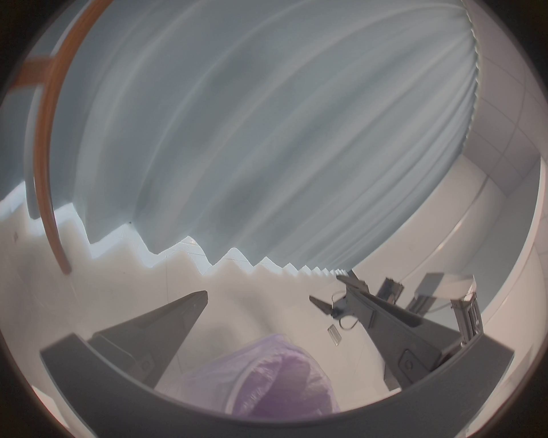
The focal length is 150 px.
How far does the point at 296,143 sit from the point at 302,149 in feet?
0.089

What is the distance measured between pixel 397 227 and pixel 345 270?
2.927 ft

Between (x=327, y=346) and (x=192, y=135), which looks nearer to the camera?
(x=192, y=135)

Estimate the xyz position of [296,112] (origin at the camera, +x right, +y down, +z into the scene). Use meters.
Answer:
(0.052, -0.254, 0.302)

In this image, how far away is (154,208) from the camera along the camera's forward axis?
0.292 meters

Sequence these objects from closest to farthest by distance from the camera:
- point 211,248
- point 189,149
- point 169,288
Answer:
point 189,149, point 169,288, point 211,248

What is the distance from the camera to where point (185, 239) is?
495 mm

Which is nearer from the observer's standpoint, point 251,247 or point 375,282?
point 251,247

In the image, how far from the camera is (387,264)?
1713 mm

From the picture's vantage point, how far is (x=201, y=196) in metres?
0.362

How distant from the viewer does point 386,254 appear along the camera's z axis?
5.758 ft

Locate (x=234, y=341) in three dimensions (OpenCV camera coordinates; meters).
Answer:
(-0.120, 0.374, 0.368)

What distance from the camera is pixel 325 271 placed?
55.49 inches

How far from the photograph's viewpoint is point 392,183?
67.4 centimetres

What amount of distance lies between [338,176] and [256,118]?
35.3 cm

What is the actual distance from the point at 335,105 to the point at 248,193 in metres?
0.335

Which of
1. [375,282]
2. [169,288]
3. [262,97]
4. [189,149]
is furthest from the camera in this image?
[375,282]

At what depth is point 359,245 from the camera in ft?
3.930

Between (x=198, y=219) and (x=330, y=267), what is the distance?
1.284m

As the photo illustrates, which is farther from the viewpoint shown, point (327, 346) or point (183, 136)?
point (327, 346)

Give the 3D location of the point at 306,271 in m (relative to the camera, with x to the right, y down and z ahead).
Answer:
(0.254, 0.402, 1.100)

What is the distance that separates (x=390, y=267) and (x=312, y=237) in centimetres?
180.6

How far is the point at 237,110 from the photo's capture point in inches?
8.10
